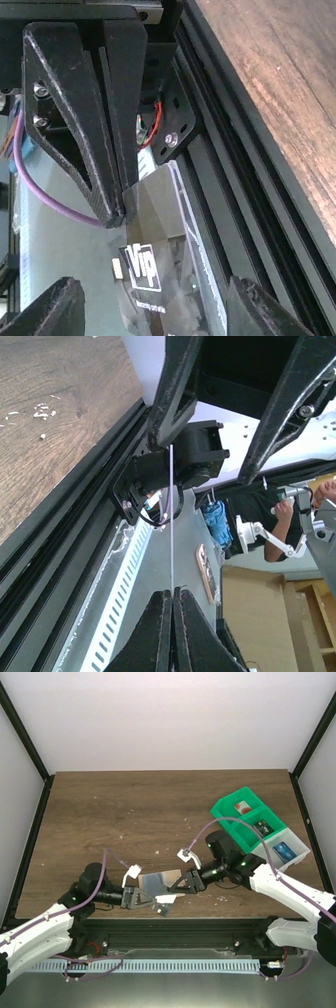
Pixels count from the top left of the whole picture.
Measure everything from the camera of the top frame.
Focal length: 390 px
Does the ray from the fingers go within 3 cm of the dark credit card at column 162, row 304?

yes

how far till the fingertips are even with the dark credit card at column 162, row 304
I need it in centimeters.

1.8 cm from the fingertips.

